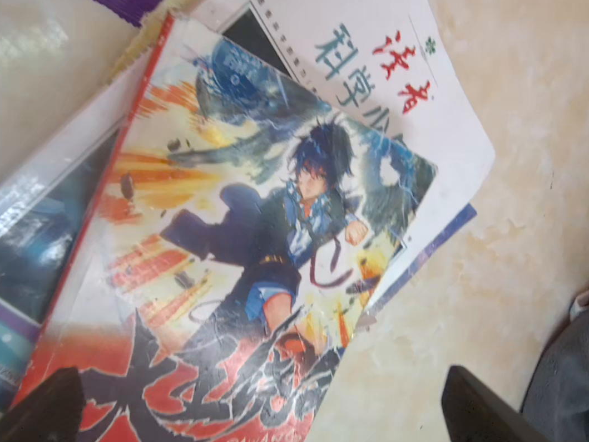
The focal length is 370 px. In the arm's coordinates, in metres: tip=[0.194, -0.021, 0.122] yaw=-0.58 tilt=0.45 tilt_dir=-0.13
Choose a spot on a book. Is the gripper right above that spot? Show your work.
Book: at (256, 203)
Going straight down, the gripper lands at: (192, 246)
Gap right in the image ~ 0.030 m
Gap up in the image ~ 0.015 m
Image right, in the arm's axes = (cos(yaw), sin(yaw)) = (cos(-0.58), sin(-0.58)) = (0.836, -0.548)
Image up, in the arm's axes = (-sin(yaw), cos(yaw)) = (0.548, 0.836)
Move = gap right * image right + gap up * image up = 0.030 * (0.836, -0.548) + 0.015 * (0.548, 0.836) = (0.033, -0.004) m
New position = tip + move = (0.194, -0.021) + (0.033, -0.004) = (0.227, -0.025) m
Length of the move = sqrt(0.033**2 + (-0.004)**2) = 0.033 m
Lined up (within 0.02 m)? 0.033 >= 0.02, so no
